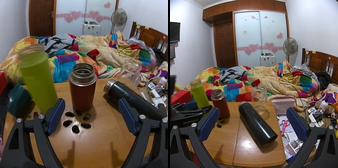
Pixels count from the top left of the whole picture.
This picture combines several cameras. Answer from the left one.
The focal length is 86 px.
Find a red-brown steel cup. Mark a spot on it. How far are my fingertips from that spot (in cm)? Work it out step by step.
Where the fingertips would meet: at (91, 99), depth ≈ 13.1 cm
Red-brown steel cup: at (82, 87), depth ≈ 17.0 cm
Forward = object depth − fingertip depth = 17.0 − 13.1 = 3.9 cm
Right of the fingertips ≈ -1.7 cm
Down from the fingertips ≈ -1.4 cm
Distance = √(forward² + right² + down²) = √(3.9² + (-1.7)² + (-1.4)²) = 4.5 cm
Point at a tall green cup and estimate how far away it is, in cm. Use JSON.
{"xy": [37, 79], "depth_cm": 12.6}
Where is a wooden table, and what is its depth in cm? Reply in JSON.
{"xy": [94, 137], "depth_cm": 17.3}
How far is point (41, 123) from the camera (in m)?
0.058
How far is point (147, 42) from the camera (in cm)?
110.5
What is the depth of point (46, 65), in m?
0.137
